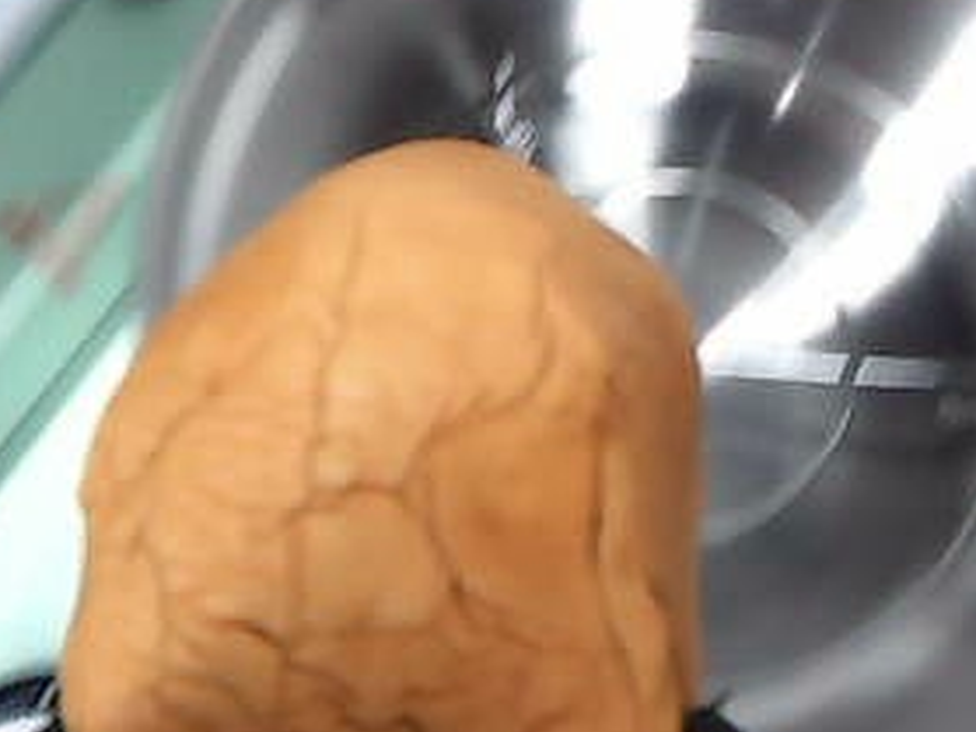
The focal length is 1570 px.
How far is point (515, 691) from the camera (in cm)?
10.7
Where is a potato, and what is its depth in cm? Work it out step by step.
Pixel: (383, 649)
Edges: (64, 688), (690, 688)
Apparent size = 690 - 64 = 626 px
True size: about 4.6 cm
Distance = focal length * true size / apparent size = 1570 * 4.6 / 626 = 11.5 cm
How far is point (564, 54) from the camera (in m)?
0.25
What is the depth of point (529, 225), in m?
0.12
